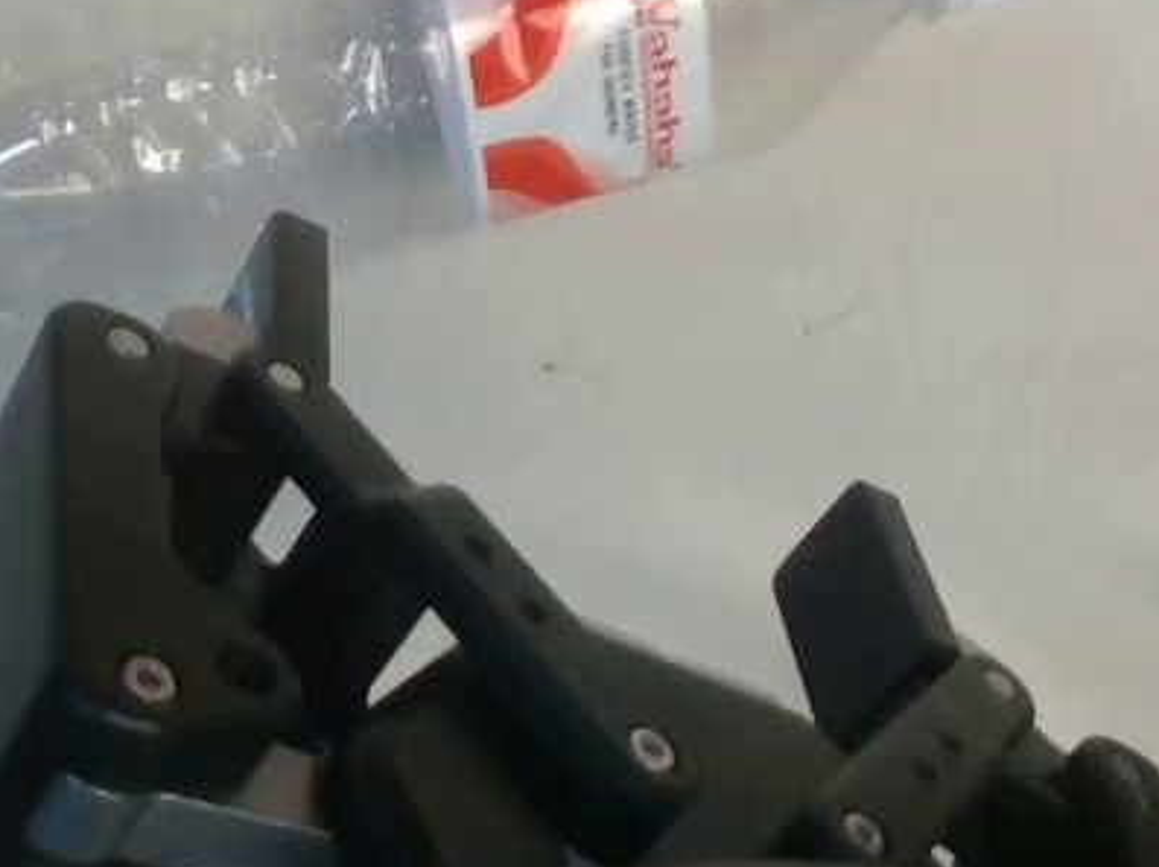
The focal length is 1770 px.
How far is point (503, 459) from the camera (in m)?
0.48
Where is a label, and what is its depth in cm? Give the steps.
Pixel: (576, 33)
Endpoints: (459, 69), (703, 26)
Apparent size = √((703 - 459)² + (69 - 26)²) = 248 px
Real size ≈ 4.7 cm
Distance from the camera = focal length × real size / apparent size = 1770 × 4.7 / 248 = 33.5 cm
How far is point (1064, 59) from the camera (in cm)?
42.4
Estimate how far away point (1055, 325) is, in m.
0.48
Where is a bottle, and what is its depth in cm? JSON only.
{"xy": [395, 77], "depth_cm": 34.2}
